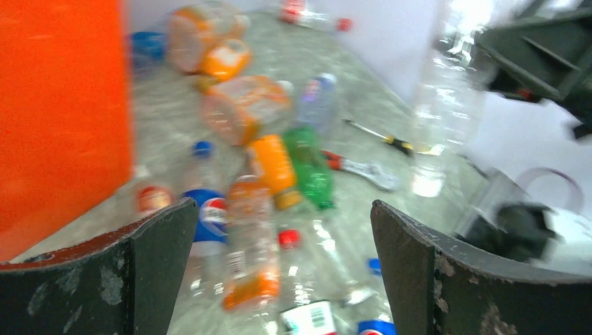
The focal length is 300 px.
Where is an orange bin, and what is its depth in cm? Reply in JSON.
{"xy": [64, 111], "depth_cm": 25.8}
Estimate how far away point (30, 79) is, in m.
0.214
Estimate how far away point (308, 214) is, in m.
0.501
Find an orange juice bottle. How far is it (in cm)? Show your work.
Pixel: (245, 108)
Endpoints: (201, 113), (290, 108)
Size in pixels = √((290 − 201)² + (113 − 108)²) = 89 px
Physical size ≈ 16.0 cm
Depth = focal length × physical size / size in pixels = 300 × 16.0 / 89 = 53.9 cm
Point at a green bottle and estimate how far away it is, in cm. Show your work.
Pixel: (301, 139)
Endpoints: (298, 127), (324, 208)
Size in pixels = √((324 − 298)² + (208 − 127)²) = 85 px
Physical size ≈ 14.2 cm
Depth = focal length × physical size / size in pixels = 300 × 14.2 / 85 = 50.1 cm
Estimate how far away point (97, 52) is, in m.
0.243
